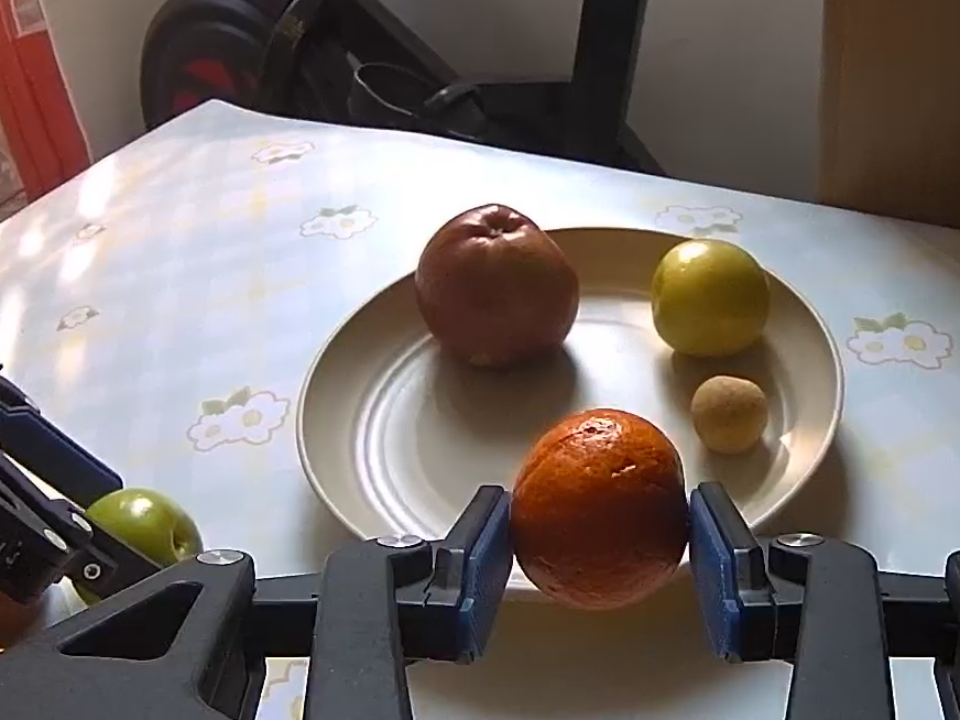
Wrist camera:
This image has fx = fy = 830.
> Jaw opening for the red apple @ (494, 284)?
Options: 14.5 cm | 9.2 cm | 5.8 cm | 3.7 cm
5.8 cm
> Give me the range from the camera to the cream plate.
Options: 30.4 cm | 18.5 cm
30.4 cm
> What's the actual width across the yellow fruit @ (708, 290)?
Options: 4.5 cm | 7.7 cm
4.5 cm
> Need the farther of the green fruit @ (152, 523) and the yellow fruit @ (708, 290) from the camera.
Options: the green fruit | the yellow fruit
the yellow fruit
